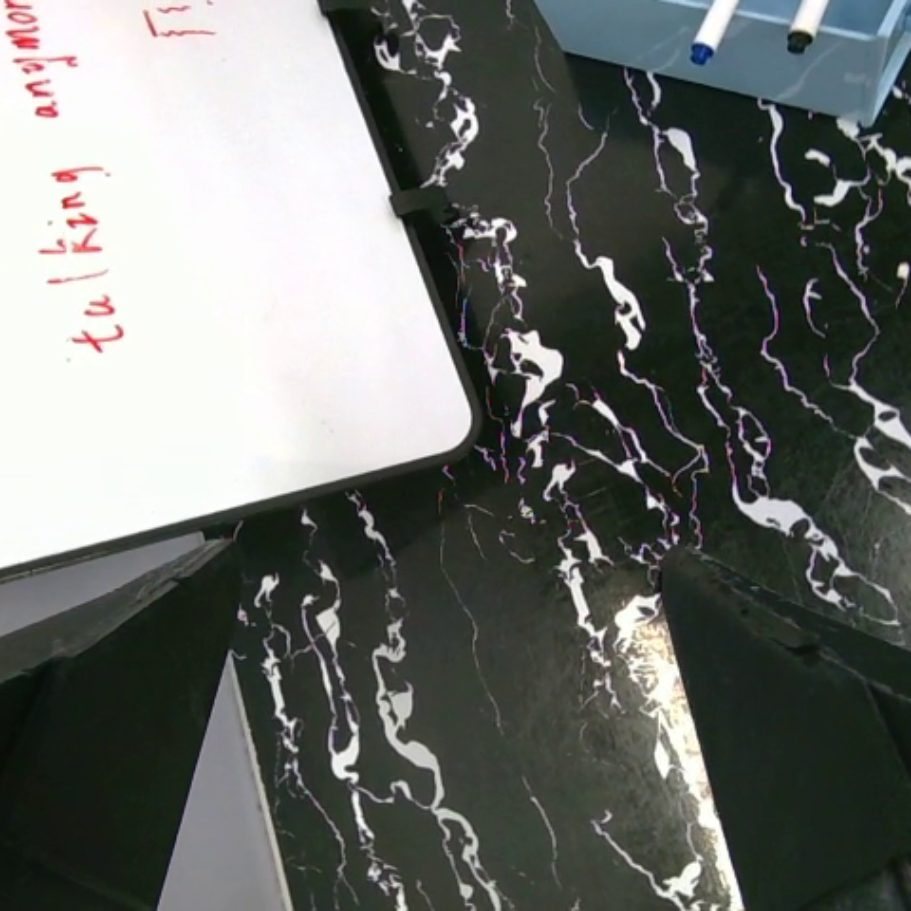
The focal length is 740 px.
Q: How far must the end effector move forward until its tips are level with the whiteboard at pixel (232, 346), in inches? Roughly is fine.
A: Around 7 in
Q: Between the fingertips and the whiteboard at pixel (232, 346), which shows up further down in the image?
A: The fingertips
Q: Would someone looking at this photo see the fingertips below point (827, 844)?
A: No
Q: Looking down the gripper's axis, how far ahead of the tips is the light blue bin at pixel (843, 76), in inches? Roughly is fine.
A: Around 10 in
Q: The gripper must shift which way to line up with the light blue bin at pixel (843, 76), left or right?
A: Right
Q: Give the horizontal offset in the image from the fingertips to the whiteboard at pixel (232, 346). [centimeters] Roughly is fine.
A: Left: 11 cm
